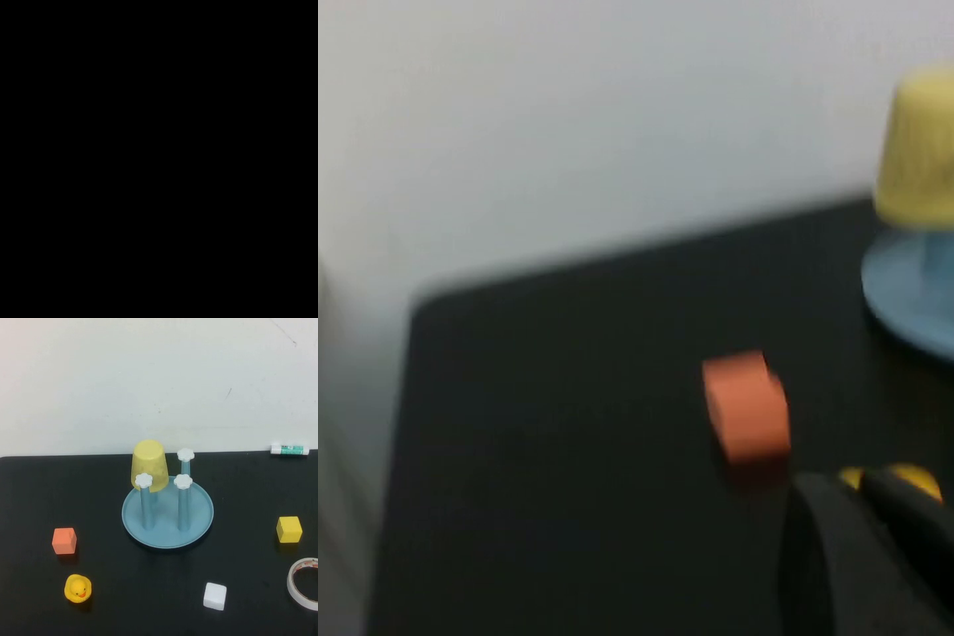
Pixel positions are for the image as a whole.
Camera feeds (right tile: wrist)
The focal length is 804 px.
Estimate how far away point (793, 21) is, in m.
0.63
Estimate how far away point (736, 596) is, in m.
0.39
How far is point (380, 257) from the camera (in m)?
0.73
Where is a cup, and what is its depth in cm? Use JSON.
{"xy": [924, 147], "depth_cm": 48.5}
